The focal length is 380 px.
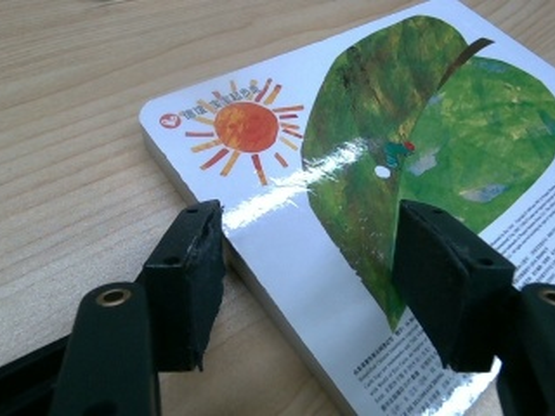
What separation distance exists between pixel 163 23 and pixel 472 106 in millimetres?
138

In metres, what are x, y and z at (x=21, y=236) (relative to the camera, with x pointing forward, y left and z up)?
(0.107, 0.074, -0.008)

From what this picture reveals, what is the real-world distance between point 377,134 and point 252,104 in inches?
1.76

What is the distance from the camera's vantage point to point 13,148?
12.1 cm

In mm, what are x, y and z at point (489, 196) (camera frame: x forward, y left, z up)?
(119, -67, 4)

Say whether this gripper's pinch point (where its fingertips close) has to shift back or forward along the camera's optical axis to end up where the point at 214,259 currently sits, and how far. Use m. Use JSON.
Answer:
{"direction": "back", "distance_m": 0.029}

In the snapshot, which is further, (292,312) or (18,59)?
(18,59)

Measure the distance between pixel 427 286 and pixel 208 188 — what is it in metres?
0.060

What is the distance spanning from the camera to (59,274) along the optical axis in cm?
10.3

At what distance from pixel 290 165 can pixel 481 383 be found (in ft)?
0.243

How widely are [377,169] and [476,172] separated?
3.6 cm

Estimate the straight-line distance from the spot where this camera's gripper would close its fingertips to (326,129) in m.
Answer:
0.038

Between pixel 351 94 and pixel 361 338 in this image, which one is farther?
pixel 351 94

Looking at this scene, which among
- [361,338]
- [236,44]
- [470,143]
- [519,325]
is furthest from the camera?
[236,44]

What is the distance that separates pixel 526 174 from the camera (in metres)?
0.130

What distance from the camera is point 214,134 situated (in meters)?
0.119

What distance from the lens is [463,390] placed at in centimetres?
8.5

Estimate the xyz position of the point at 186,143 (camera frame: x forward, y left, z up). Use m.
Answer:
(0.114, 0.028, 0.020)

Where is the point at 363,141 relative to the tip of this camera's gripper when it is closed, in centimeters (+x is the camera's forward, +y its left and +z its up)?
(1.3, -2.1, 3.0)

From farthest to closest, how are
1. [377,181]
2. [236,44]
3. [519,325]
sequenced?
[236,44], [377,181], [519,325]

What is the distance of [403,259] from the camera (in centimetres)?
9.1

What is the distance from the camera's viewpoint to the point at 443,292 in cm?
7.4

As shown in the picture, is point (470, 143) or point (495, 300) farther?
point (470, 143)

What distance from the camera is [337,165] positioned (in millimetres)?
117

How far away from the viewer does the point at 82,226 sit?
0.112 metres

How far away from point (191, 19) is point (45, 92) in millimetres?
75

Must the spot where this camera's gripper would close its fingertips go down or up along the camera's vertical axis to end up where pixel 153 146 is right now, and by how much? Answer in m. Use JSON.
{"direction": "up", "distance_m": 0.027}
